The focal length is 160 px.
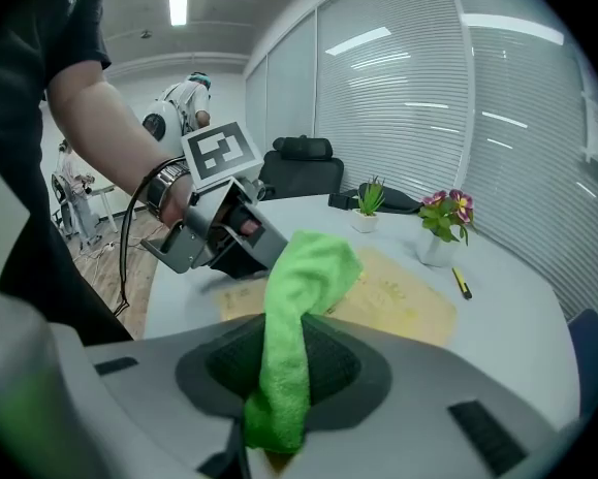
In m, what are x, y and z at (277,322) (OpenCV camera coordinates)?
(-0.014, 0.055, 0.095)

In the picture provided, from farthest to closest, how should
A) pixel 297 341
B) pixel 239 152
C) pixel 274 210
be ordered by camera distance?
pixel 274 210, pixel 239 152, pixel 297 341

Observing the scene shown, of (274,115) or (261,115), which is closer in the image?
(274,115)

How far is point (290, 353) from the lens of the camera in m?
0.09

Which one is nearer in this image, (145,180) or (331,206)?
(145,180)

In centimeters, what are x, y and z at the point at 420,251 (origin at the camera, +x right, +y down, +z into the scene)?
(25.3, 2.5, 28.1)

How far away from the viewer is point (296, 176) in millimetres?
1038

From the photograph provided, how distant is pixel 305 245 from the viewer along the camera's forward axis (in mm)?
121

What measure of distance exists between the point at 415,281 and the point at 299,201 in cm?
46.1

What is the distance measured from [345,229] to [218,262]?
0.30 metres

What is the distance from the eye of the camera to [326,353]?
7.5 cm

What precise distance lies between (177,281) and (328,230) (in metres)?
0.32

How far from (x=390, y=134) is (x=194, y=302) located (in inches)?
41.78

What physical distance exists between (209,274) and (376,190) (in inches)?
14.93

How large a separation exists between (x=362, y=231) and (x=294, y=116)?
1.54m

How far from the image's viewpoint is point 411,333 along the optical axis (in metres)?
0.11

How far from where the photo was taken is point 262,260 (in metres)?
0.13

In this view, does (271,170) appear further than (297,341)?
Yes

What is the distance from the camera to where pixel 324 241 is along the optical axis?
12.3 centimetres

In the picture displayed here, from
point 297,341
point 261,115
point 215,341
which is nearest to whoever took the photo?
point 215,341

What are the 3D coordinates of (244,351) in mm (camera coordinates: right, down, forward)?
(-29, 62, 72)

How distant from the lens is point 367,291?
152 millimetres

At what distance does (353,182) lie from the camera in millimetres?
1014
